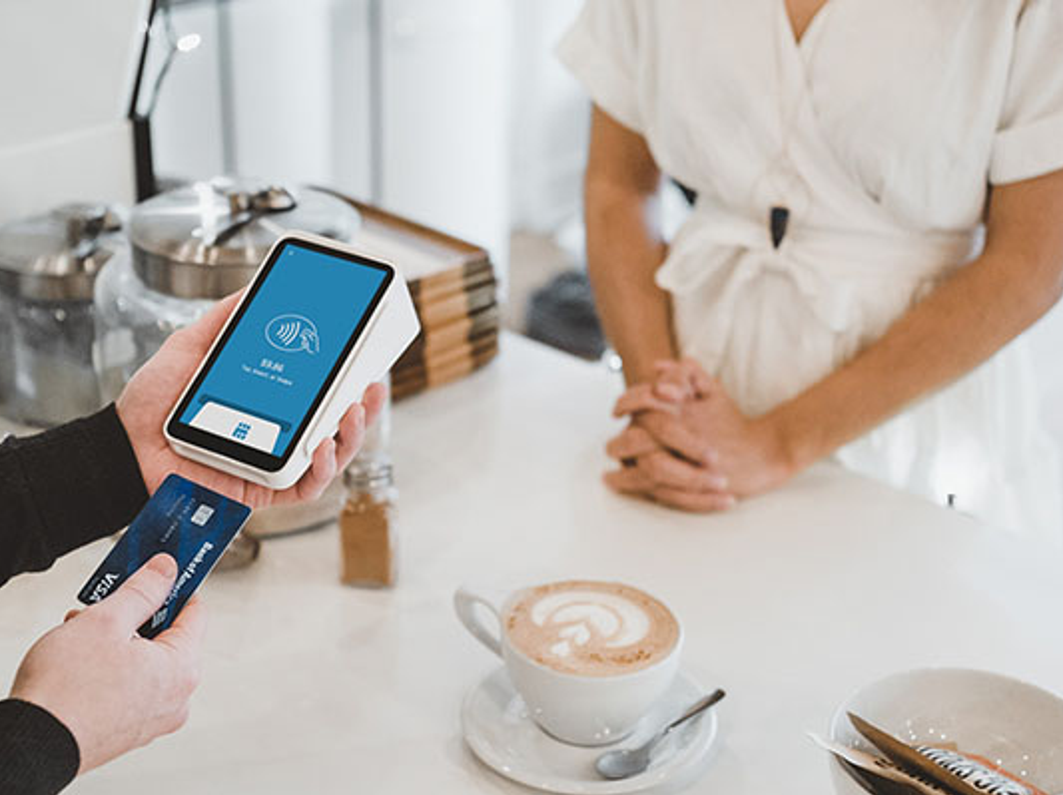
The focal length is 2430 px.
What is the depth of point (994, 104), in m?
1.57
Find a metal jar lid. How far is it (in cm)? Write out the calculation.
Position in the image: (226, 232)
Opposite edges: (132, 254), (352, 206)
Apparent size = √((352 − 132)² + (254 − 206)²) = 225 px
Actual size ≈ 14.6 cm
Distance from the camera = focal length × actual size / apparent size = 2430 × 14.6 / 225 = 157.7 cm
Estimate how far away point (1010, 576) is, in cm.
150.9
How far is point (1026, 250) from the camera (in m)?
1.59
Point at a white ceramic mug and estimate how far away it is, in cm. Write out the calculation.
Position in the image: (567, 690)
Opposite edges: (453, 608), (645, 716)
Apparent size = √((645 − 453)² + (716 − 608)²) = 220 px
Actual size ≈ 11.9 cm
Distance from the camera = focal length × actual size / apparent size = 2430 × 11.9 / 220 = 131.4 cm
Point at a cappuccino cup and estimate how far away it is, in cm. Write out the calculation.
Position in the image: (581, 654)
Opposite edges: (453, 606), (673, 684)
Apparent size = √((673 − 453)² + (684 − 606)²) = 233 px
Actual size ≈ 12.8 cm
Distance from the camera = focal length × actual size / apparent size = 2430 × 12.8 / 233 = 133.5 cm
